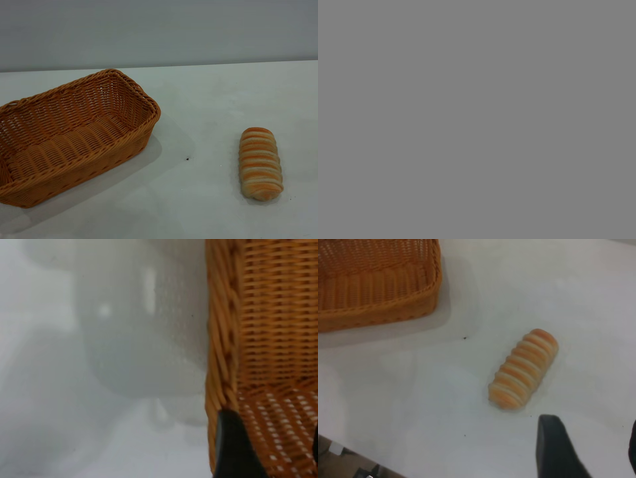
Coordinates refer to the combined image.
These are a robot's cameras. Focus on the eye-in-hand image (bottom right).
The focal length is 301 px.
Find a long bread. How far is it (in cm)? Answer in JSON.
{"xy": [523, 368], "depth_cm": 45.3}
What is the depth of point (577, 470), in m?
0.085
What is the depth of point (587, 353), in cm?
50.3
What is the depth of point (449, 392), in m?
0.489
